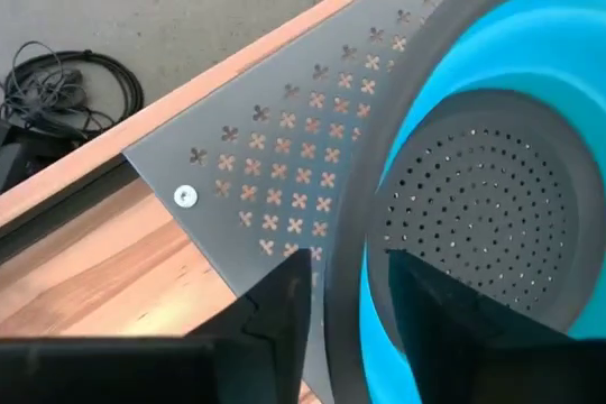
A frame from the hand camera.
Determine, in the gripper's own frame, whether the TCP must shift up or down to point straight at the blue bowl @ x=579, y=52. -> up
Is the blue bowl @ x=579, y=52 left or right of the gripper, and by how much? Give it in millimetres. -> right: 98 mm
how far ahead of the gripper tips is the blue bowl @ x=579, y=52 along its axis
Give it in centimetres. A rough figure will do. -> 7 cm
